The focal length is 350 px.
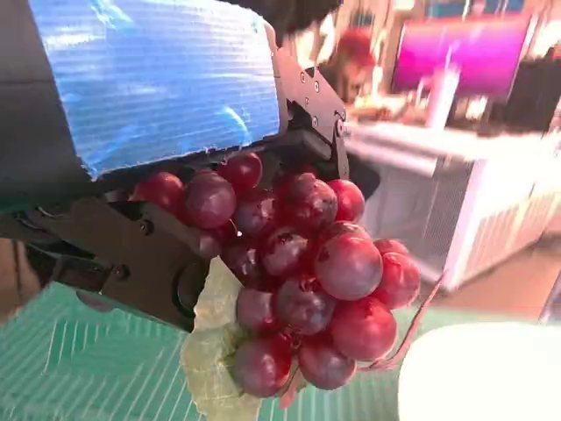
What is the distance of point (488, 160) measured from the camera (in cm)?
170.2

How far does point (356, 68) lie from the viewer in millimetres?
2367

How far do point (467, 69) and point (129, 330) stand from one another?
2.392m

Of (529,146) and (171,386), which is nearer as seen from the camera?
(171,386)

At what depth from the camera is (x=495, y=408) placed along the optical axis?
25.5cm

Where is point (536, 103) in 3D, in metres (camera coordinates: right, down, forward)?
(1.516, -0.642, 2.009)

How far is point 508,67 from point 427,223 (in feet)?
3.320

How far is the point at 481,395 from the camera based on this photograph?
0.258 meters

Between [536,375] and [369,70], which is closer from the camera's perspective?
[536,375]

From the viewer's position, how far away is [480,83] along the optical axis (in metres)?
2.058

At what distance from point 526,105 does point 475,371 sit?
2.340 meters

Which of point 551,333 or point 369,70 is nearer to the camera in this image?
point 551,333

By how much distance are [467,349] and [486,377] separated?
0.025 m

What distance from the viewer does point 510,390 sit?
10.44 inches

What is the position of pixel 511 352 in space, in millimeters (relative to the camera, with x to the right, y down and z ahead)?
(189, 113, 277)

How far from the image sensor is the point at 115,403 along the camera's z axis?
0.239 m

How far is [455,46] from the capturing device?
2.082 metres
